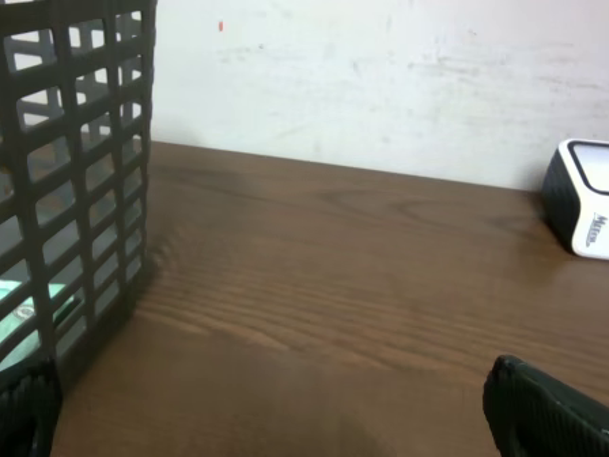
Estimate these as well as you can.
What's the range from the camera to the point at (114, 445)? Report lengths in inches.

9.8in.

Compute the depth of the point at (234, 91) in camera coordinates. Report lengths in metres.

0.591m.

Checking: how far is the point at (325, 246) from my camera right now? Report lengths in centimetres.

44.2cm.

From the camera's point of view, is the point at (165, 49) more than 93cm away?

No.

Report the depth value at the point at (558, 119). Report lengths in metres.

0.552m.

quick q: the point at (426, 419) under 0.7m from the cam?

Yes.

